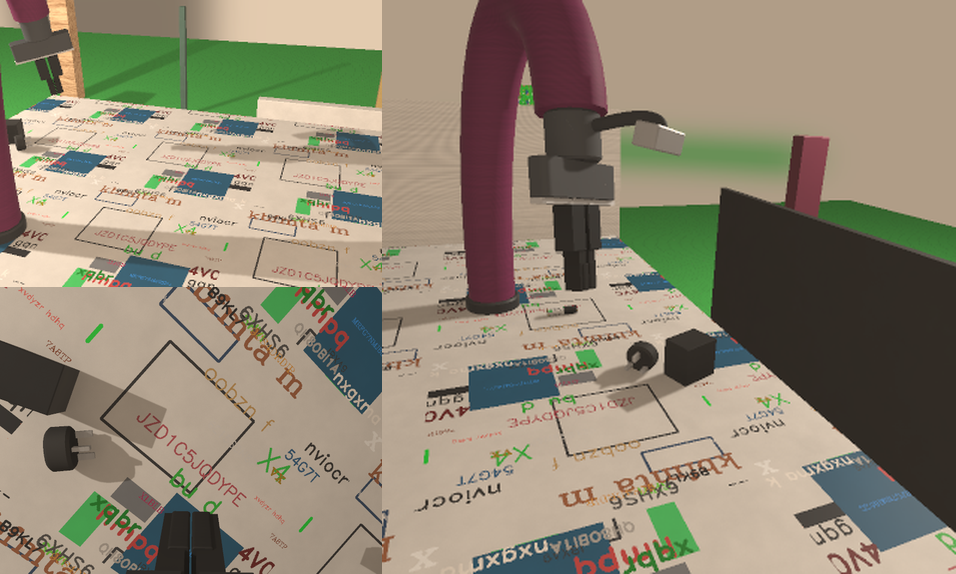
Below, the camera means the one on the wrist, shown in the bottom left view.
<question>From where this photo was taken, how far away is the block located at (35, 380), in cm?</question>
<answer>Approximately 22.3 cm.</answer>
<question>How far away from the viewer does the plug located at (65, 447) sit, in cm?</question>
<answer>The depth is 25.0 cm.</answer>
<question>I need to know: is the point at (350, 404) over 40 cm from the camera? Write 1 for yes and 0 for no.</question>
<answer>0</answer>
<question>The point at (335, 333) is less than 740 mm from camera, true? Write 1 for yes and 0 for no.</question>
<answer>1</answer>
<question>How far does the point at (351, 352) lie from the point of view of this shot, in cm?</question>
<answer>It's about 32.0 cm away.</answer>
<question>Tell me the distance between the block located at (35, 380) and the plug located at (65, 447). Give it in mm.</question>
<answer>I get 62 mm.</answer>
